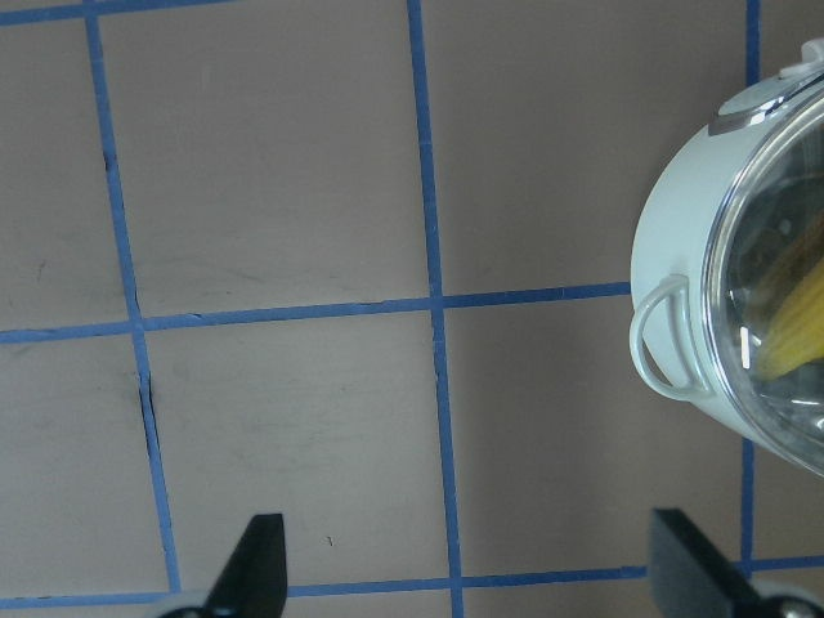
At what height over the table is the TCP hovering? 31.2 centimetres
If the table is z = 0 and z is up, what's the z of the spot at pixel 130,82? 0.0 centimetres
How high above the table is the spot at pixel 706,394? 12.5 centimetres
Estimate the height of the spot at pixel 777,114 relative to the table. 12.4 centimetres
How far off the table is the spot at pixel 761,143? 13.5 centimetres
